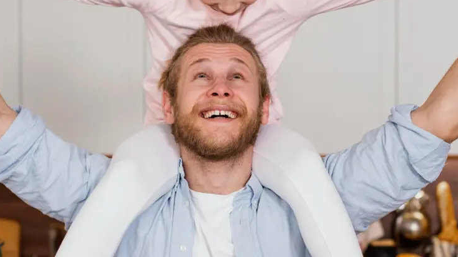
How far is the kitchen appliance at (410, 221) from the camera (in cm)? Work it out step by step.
Edges: (418, 192), (421, 252)
Physical size ≈ 22.8 cm
Size in pixels = sqrt((421 - 418)^2 + (252 - 192)^2) = 60 px
Focal length ≈ 750 px
Distance from the camera = focal length * physical size / size in pixels = 750 * 22.8 / 60 = 285.0 cm
